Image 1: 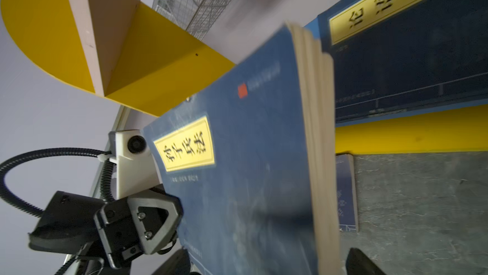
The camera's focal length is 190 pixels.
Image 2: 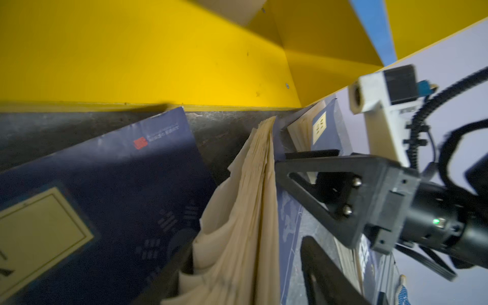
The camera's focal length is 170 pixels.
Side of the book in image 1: right.
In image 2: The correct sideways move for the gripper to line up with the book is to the left.
